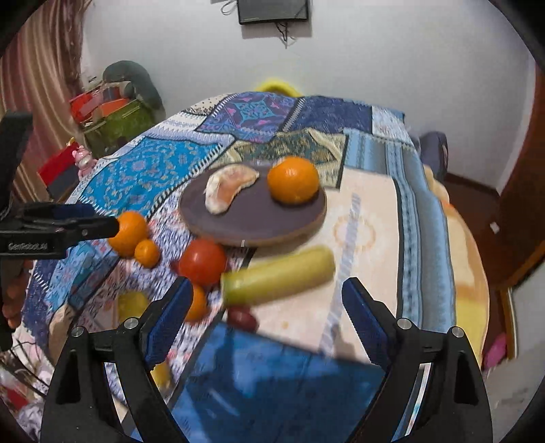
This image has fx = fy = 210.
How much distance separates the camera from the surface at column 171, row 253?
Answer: about 23.7 centimetres
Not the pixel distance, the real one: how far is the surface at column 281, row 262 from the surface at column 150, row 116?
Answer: about 169.8 centimetres
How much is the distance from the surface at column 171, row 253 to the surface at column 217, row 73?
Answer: about 133.7 centimetres
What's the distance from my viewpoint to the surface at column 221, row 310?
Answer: about 18.6 centimetres
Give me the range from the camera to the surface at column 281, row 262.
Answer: about 19.0 centimetres
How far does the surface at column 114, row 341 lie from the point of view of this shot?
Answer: about 5.4 centimetres
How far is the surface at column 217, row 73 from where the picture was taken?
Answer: about 108.0 centimetres
